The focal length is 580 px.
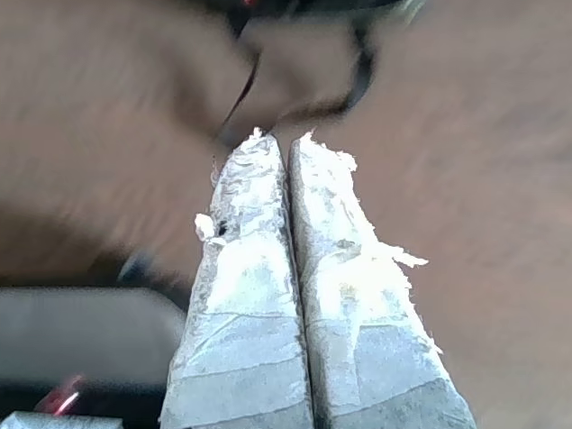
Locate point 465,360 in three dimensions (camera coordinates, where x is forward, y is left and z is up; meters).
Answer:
(0.783, -0.230, -0.191)

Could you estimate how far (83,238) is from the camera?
838mm

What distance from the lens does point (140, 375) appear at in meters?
0.573

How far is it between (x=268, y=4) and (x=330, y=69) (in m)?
0.169

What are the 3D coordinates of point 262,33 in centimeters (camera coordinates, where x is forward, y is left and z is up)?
(77.1, 3.5, 24.4)

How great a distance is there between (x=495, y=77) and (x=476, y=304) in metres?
0.290

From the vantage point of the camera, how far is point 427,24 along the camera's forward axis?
742mm

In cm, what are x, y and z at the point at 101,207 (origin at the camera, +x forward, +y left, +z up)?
(82.9, 27.6, 1.0)

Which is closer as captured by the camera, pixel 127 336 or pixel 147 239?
pixel 127 336

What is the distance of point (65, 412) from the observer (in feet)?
1.955

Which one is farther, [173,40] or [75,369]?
[173,40]

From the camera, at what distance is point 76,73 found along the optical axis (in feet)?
2.672

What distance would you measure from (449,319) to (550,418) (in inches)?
7.03

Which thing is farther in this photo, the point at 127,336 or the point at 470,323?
the point at 470,323

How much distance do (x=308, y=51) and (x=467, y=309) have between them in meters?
0.396

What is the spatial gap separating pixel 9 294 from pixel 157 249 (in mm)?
266

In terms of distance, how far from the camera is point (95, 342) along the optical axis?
57.5cm

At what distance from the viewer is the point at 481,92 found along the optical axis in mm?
741

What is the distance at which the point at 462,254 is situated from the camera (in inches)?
30.20

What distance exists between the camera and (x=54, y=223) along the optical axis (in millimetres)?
843

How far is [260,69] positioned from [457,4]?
0.262 m
